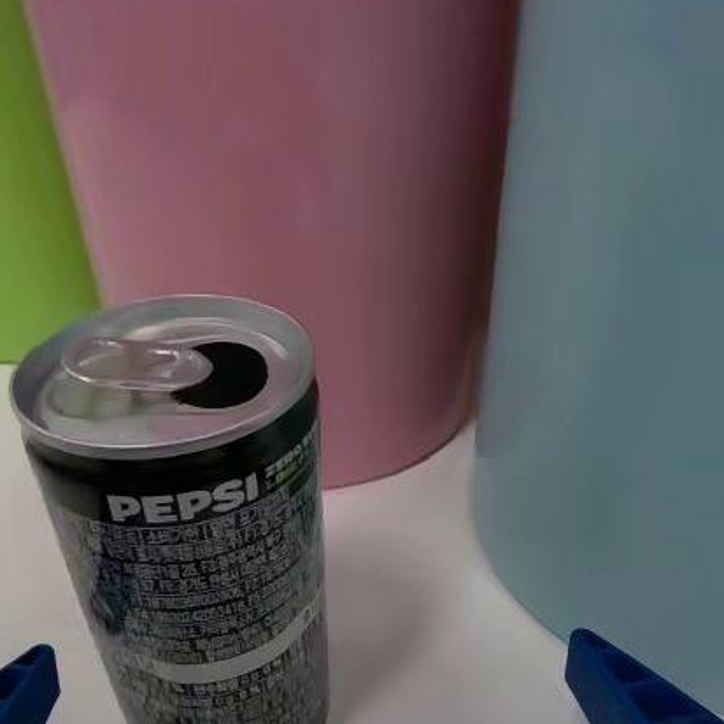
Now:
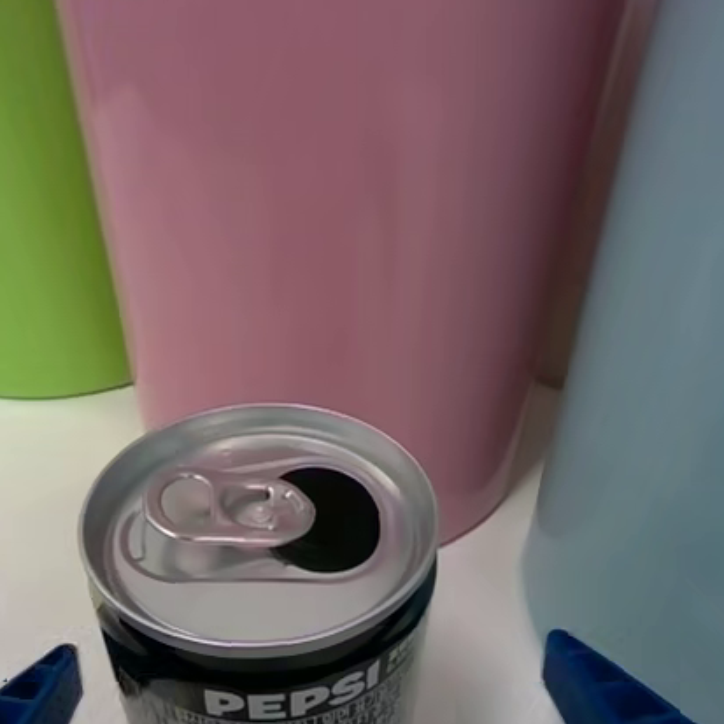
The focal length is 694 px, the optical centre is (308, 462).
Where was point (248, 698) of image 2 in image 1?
[142, 500]
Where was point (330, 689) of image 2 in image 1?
[211, 494]
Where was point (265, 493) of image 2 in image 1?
[171, 356]
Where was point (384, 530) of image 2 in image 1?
[270, 378]
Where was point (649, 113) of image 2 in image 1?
[519, 37]
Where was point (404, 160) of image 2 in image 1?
[317, 97]
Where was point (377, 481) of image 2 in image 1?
[268, 346]
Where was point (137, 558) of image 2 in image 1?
[61, 406]
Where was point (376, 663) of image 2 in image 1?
[252, 475]
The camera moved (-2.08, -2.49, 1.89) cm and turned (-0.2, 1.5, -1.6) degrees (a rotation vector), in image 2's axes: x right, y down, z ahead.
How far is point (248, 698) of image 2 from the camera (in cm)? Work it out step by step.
Match in image 1: (142, 500)
Lens distortion: small
Corrected for the turn = (142, 500) rotated by (0.2, -1.5, 1.6) degrees = (122, 493)
Disparity in y = 493 - 698 = -205 px
Pixels from centre = 493 - 462 = 31 px
Depth = (focal length · move down - pixels from centre · move ahead) / disparity = (694 · (-2.49) - 31 · 1.89) / (-205) = (-1728.06 - 58.59) / (-205) = -1786.65 / (-205) = 8.7 cm
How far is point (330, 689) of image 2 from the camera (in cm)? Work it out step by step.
Match in image 1: (211, 494)
Lens distortion: small
Corrected for the turn = (211, 494) rotated by (0.2, -1.5, 1.6) degrees = (192, 489)
Disparity in y = 489 - 689 = -200 px
Pixels from centre = 489 - 462 = 27 px
Depth = (focal length · move down - pixels from centre · move ahead) / disparity = (694 · (-2.49) - 27 · 1.89) / (-200) = (-1728.06 - 51.03) / (-200) = -1779.09 / (-200) = 8.9 cm
